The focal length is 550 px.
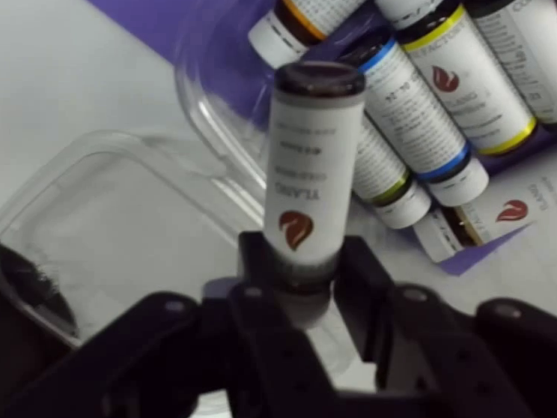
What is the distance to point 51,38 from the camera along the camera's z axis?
22.9 cm

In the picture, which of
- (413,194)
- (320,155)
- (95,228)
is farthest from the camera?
(95,228)

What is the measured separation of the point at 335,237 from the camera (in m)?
0.155

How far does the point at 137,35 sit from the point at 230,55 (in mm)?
40

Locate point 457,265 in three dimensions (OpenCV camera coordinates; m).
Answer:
(0.081, 0.026, 0.266)

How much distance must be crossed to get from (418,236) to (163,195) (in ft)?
0.394

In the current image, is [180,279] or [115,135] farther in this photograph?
[180,279]

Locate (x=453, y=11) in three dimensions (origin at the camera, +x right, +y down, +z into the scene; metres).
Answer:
(0.060, -0.069, 0.202)

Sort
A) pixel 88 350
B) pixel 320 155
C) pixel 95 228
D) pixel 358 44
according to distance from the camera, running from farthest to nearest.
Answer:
1. pixel 95 228
2. pixel 358 44
3. pixel 320 155
4. pixel 88 350

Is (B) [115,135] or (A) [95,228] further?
(A) [95,228]

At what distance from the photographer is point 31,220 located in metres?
0.276

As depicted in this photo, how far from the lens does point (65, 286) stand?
0.977ft

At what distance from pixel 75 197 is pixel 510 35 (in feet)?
0.662

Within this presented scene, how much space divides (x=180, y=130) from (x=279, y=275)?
116 millimetres

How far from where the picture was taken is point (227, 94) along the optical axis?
0.788 ft

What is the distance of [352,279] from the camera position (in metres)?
0.153

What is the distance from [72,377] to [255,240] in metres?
0.078

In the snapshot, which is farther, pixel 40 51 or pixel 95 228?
pixel 95 228

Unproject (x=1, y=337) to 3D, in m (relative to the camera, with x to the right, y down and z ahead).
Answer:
(-0.149, 0.070, 0.281)

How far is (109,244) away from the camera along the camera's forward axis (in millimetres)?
283

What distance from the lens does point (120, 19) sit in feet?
0.734

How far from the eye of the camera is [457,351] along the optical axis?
10.5cm

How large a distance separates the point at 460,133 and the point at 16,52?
0.192 metres
